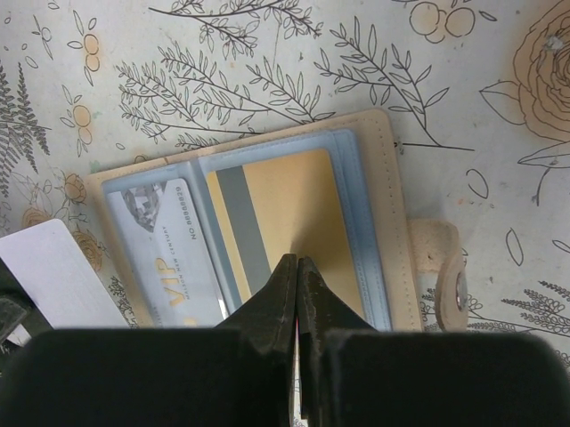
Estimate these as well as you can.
The depth at the surface at x=36, y=289 is 19.8 centimeters.
The depth at the surface at x=66, y=99 is 20.2 centimeters.
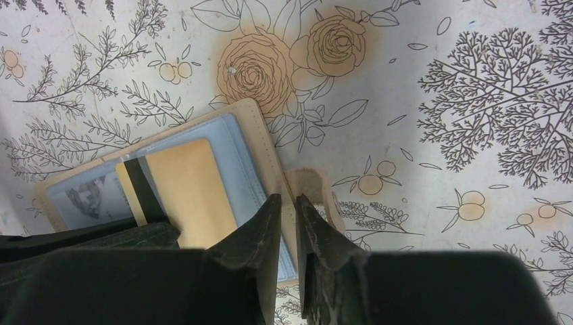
The depth at the surface at x=553, y=42 is 11.3 centimeters.
The depth at the surface at x=536, y=184 is 12.7 centimeters.
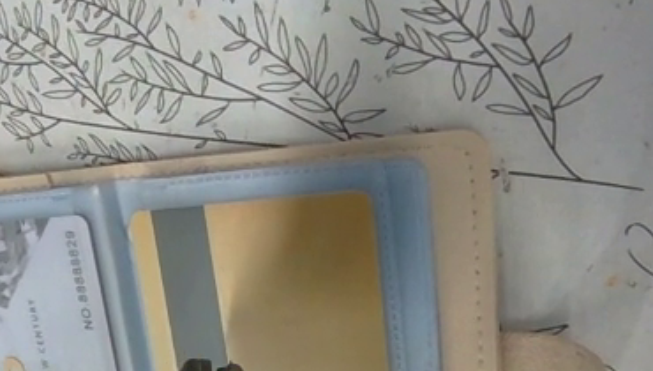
The depth at the surface at x=556, y=175 is 14.9 centimeters.
The depth at the surface at x=103, y=204 is 17.0 centimeters.
